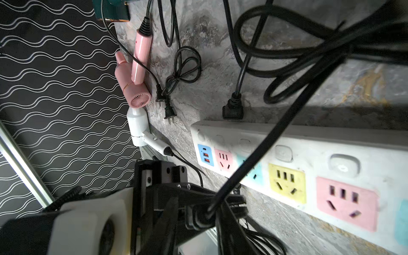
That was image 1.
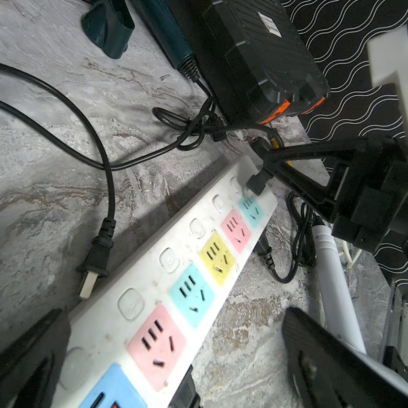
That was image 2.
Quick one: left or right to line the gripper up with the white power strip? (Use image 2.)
Left
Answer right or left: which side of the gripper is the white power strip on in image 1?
Right
